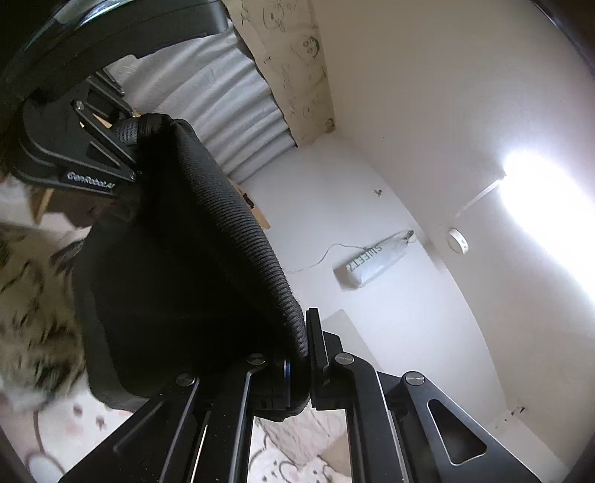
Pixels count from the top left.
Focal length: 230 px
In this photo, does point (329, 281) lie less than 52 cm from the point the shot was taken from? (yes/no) No.
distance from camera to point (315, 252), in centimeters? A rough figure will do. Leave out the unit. 116
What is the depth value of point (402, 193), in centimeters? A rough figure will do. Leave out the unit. 100
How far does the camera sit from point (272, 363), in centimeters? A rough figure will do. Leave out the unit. 8
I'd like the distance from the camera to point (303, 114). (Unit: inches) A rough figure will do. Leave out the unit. 38
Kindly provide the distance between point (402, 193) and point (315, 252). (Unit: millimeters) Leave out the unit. 529
